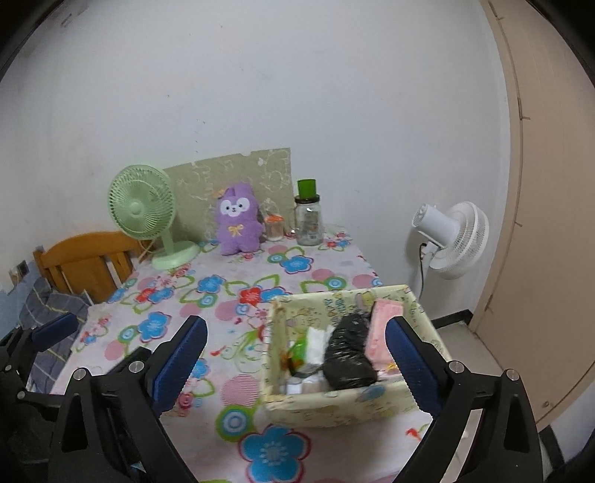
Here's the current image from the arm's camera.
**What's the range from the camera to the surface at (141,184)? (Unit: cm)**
46.2

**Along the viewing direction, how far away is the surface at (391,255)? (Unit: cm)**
87.4

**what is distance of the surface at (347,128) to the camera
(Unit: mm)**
649

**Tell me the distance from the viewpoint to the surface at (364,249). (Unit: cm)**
85.0

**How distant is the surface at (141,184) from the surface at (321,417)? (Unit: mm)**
598

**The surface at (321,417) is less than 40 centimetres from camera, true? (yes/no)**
yes

